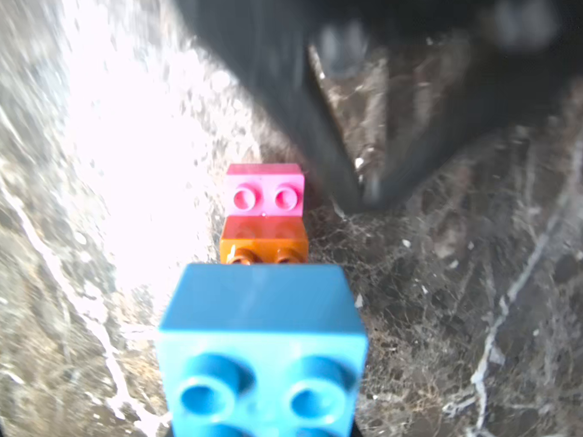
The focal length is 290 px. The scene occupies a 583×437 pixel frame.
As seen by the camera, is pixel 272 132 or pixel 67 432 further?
pixel 67 432

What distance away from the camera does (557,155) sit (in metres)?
0.160

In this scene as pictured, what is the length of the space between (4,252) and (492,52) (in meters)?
0.278

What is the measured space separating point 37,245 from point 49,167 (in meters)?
0.046

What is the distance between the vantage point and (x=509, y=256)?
0.565ft

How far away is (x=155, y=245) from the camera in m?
0.157

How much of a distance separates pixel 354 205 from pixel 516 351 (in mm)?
133

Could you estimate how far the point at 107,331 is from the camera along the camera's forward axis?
0.169 m

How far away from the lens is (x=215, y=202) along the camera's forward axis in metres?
0.154

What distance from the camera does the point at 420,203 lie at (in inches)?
6.36

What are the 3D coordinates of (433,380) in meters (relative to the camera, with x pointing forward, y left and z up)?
(0.191, -0.088, -0.096)

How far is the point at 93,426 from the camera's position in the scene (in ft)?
0.613

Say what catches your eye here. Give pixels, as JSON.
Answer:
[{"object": "blue brick", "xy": [262, 363]}]

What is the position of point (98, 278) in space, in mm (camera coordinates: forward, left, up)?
(160, 117, -34)

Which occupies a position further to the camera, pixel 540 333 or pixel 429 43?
pixel 540 333

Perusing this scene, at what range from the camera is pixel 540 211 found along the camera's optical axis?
16.7 centimetres

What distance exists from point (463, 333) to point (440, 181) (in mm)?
89
